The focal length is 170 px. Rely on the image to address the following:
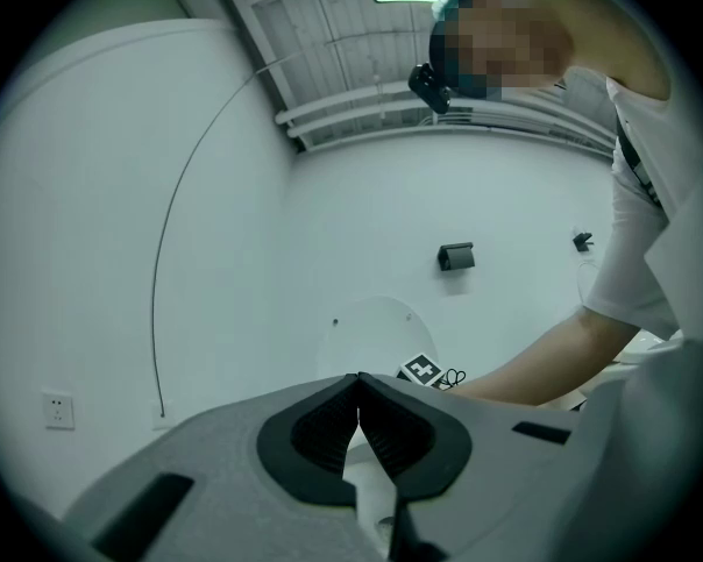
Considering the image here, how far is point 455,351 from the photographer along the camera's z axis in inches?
28.12

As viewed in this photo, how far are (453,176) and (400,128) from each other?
2.514 ft

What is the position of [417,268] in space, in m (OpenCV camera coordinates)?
(0.353, -0.070, 0.914)

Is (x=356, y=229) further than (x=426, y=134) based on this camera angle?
No

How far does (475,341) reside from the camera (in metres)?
0.708

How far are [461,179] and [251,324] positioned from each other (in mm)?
1687

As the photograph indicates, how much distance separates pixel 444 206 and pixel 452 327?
0.766 m

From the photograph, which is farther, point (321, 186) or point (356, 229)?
point (321, 186)

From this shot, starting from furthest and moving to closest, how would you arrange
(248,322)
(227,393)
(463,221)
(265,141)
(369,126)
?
(369,126), (265,141), (463,221), (248,322), (227,393)

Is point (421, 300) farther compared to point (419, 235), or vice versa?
point (419, 235)

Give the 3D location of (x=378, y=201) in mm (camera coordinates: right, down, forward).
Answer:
(188, -545, 1149)

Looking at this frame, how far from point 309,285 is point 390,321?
59.7 centimetres

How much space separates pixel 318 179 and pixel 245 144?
2.141 feet

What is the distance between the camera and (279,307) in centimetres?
101.2

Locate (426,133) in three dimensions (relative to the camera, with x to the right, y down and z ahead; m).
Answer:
(0.758, -1.499, 1.410)

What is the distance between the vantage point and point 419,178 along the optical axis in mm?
1165

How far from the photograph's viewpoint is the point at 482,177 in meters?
1.063

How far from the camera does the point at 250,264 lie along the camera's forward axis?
0.918 metres

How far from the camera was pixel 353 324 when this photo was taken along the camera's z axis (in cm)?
57.8

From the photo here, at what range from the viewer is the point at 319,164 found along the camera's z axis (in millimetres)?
1500

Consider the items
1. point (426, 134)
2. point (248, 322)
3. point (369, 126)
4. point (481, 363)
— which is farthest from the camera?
point (369, 126)

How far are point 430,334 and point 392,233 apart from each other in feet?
2.247

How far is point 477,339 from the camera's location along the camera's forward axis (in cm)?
70.9
